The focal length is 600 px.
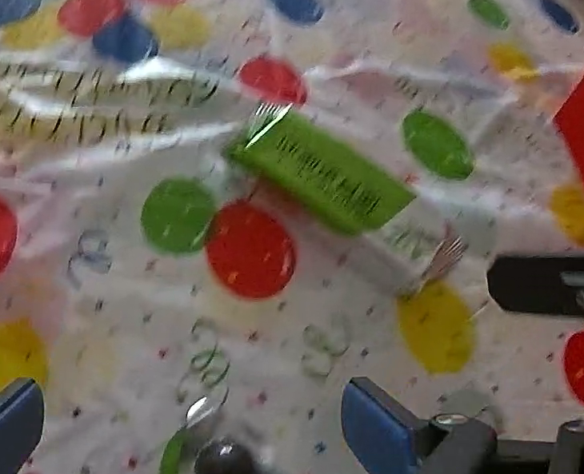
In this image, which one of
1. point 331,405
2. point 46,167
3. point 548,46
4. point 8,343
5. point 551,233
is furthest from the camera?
point 548,46

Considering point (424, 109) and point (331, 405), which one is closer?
point (331, 405)

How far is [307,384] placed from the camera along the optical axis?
24.8 centimetres

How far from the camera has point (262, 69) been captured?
0.35 m

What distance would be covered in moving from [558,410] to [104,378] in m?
0.22

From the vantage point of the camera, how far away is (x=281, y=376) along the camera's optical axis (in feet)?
0.81

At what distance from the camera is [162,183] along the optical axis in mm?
283

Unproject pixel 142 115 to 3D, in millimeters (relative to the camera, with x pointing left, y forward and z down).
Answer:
(77, 302, -64)

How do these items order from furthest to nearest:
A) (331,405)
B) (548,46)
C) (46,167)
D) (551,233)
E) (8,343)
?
(548,46)
(551,233)
(46,167)
(331,405)
(8,343)

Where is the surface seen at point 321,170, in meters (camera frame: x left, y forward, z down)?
(-0.014, 0.289, -0.032)

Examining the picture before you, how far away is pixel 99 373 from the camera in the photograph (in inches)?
8.90

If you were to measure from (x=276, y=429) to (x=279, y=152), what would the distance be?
0.13 meters

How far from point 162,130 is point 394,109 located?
0.470 ft

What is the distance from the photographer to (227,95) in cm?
32.5

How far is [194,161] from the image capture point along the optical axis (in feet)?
0.97

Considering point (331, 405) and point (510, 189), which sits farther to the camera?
point (510, 189)

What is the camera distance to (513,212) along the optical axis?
33.7 cm

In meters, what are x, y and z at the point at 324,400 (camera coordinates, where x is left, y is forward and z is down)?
(-0.015, 0.246, 0.069)

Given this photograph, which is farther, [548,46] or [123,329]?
[548,46]

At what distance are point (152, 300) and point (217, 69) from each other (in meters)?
0.15

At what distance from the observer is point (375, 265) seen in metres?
0.28

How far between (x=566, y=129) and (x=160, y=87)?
279mm

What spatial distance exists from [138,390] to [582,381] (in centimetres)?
22.7
